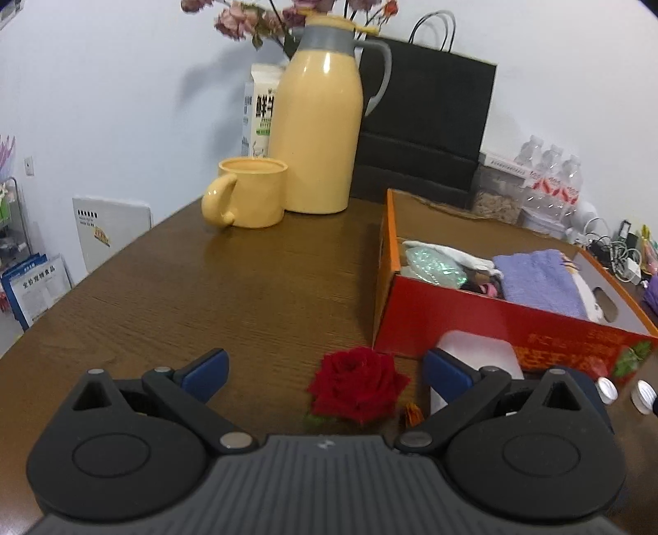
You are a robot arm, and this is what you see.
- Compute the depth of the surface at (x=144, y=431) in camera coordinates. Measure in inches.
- ~2.1 in
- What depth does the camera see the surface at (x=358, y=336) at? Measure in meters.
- ~0.245 m
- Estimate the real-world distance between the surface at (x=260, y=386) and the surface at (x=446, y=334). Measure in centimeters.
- ~13.2 cm
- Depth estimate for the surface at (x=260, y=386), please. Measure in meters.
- ~0.190 m
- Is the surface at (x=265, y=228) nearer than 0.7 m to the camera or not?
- Yes
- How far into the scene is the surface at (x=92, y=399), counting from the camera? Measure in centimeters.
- ~7.0 cm
